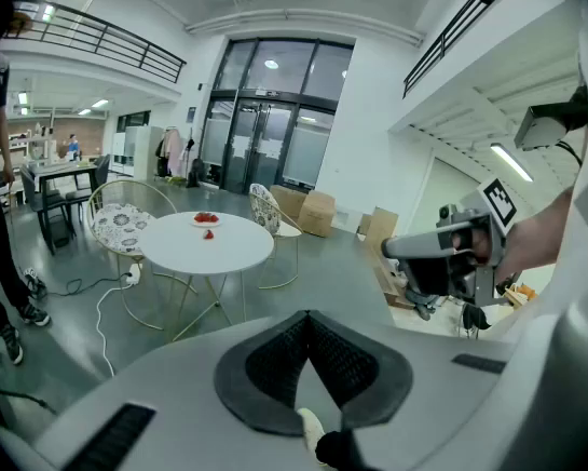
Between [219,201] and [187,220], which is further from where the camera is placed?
[219,201]

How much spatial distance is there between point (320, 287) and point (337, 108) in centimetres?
356.9

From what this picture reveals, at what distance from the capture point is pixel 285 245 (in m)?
2.164

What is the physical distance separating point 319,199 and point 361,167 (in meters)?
1.243

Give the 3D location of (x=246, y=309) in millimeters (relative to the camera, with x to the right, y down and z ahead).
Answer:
(-337, 519, 1074)

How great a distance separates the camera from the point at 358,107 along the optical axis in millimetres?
2769

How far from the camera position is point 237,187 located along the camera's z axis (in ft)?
13.809

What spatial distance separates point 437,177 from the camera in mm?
2909

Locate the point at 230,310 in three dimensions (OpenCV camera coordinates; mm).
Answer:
(-434, 507, 1018)

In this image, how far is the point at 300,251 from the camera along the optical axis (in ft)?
7.008

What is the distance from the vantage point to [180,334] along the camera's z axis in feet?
2.414

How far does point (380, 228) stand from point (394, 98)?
2.932 meters

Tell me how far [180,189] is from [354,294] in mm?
4303

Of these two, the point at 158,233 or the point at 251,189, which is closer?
the point at 158,233

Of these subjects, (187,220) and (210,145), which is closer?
(187,220)

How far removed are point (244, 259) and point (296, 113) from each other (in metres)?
4.114

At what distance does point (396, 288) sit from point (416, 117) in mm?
2670

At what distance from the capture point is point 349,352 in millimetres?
68

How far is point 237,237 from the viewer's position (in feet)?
1.988

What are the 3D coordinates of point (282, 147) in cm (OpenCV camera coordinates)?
(-30.4, -213.2, 366.4)

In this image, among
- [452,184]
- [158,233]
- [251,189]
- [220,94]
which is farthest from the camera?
[220,94]

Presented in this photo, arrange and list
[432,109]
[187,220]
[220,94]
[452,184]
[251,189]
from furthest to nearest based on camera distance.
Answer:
[220,94]
[452,184]
[432,109]
[251,189]
[187,220]

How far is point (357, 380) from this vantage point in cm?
6.0
